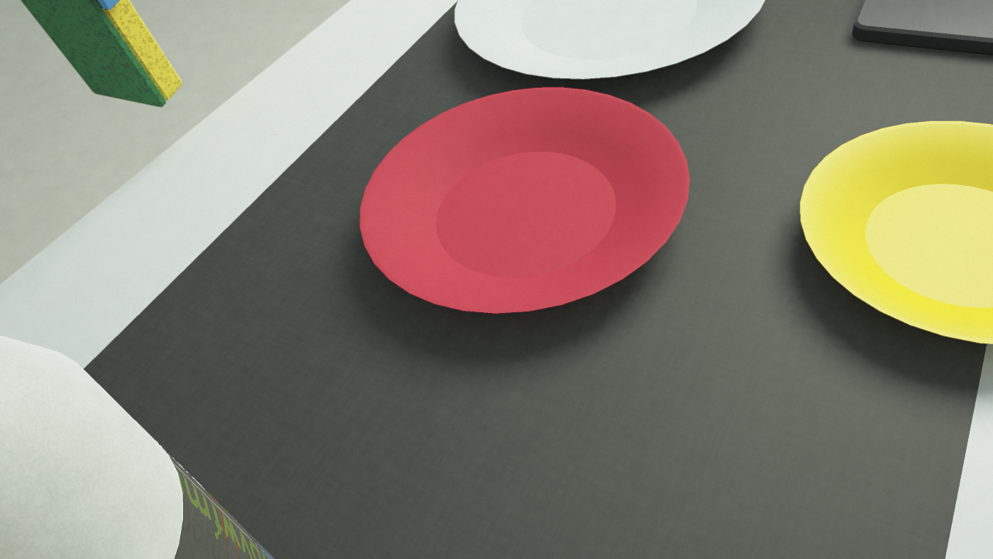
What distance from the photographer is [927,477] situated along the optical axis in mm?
304

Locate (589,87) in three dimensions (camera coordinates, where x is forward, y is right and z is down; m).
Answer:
(0.524, 0.066, -0.135)

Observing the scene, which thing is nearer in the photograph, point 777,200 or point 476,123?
point 777,200

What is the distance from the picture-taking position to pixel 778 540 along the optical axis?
0.975ft

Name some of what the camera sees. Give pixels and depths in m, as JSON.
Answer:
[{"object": "plate", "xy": [524, 200], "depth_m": 0.451}]

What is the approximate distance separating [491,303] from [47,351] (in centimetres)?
23.4

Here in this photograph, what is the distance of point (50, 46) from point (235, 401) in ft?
10.33

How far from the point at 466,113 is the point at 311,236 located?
13.0 centimetres

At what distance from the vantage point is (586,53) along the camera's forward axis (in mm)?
546

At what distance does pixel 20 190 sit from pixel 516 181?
7.653 ft

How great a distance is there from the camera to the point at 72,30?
0.50 metres

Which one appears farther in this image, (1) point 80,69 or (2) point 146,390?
(1) point 80,69

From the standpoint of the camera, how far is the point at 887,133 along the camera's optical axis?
0.41 m

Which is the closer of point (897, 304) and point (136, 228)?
point (897, 304)

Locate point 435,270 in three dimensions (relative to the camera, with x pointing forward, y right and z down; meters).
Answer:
(0.415, -0.034, -0.005)

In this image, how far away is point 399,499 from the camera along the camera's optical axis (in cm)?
33.7

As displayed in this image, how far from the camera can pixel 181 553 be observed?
0.572 ft

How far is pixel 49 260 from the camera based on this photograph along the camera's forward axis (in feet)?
1.64
